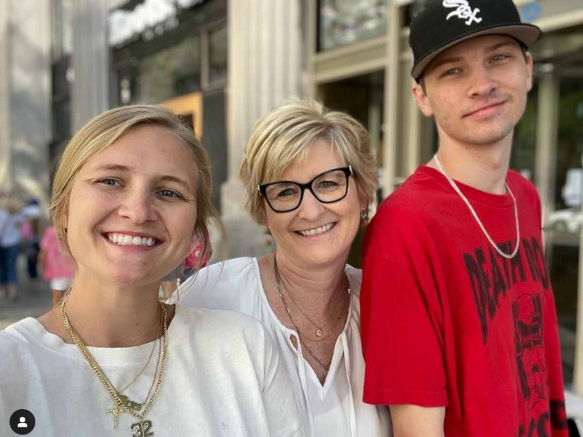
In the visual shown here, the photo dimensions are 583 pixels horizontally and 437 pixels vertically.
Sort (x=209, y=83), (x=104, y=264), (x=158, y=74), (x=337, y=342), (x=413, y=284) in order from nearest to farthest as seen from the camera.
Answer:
(x=104, y=264) → (x=413, y=284) → (x=337, y=342) → (x=209, y=83) → (x=158, y=74)

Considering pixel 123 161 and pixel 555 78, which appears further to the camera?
pixel 555 78

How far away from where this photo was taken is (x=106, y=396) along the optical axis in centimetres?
119

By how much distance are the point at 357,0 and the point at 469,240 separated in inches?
202

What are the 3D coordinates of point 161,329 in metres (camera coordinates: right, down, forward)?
(-0.32, 0.28, 1.35)

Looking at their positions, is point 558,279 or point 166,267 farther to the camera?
point 558,279

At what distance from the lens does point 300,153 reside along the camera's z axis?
164cm

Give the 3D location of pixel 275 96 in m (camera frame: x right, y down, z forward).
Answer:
(-0.19, -1.47, 6.55)

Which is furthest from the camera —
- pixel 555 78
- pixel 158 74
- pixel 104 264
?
pixel 158 74

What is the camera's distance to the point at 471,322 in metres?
1.45

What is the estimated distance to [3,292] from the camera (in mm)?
9414

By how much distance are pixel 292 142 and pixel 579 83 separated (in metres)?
4.71

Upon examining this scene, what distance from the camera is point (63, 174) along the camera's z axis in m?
1.27

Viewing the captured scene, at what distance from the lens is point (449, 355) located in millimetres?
1433

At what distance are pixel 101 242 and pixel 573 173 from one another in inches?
202

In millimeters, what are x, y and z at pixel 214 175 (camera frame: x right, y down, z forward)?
(-1092, -610, 7715)

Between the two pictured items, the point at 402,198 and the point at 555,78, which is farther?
the point at 555,78

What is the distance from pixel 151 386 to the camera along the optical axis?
1.24 m

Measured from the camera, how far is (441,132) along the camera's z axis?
1.72 m

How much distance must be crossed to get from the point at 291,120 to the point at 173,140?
50 centimetres

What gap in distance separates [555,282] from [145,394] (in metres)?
5.27

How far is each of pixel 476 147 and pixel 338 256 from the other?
537 millimetres

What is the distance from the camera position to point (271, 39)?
6500 millimetres
